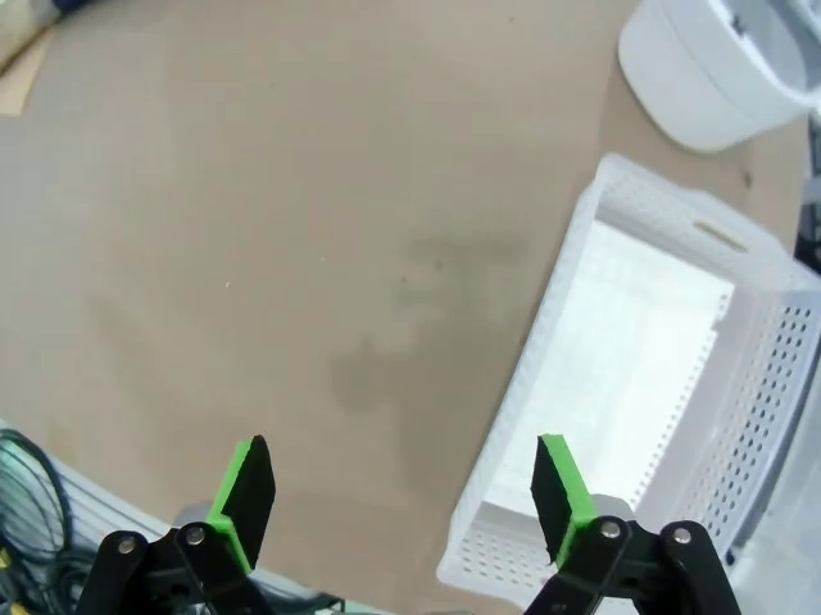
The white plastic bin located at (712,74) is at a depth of 21.6cm.
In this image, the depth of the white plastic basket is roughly 31.8cm.
